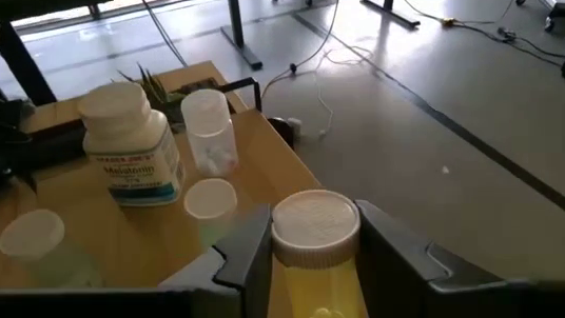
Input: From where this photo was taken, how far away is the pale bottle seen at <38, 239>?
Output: ~16.7 cm
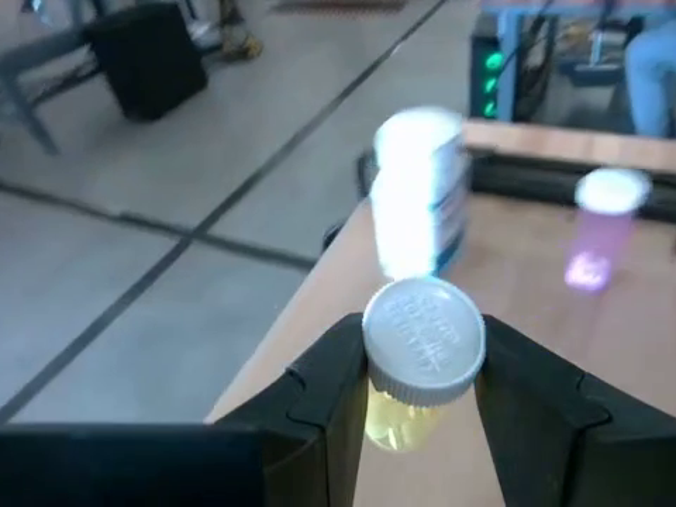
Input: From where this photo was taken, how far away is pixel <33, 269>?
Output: ~199.1 cm
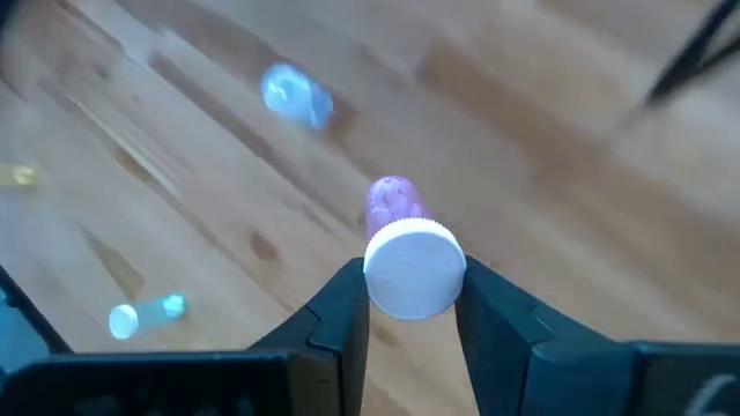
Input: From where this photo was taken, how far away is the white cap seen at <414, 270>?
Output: ~9.4 cm
